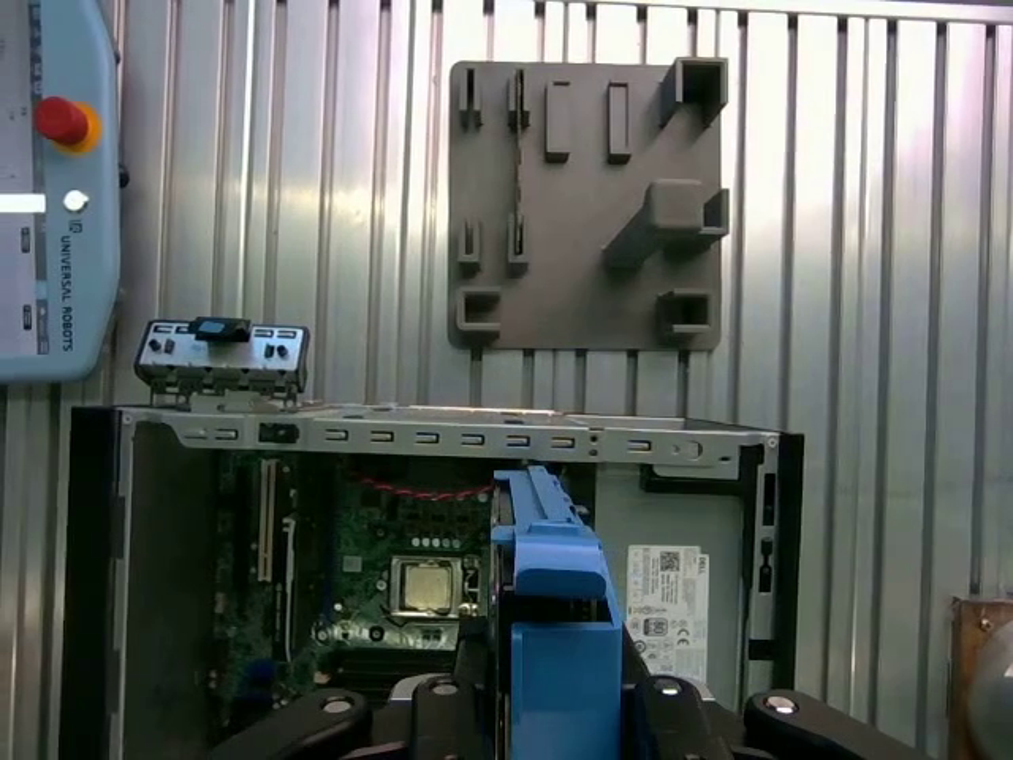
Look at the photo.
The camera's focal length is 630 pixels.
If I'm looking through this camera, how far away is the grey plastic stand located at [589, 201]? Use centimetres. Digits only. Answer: 47.3
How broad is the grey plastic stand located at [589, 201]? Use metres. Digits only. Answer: 0.200
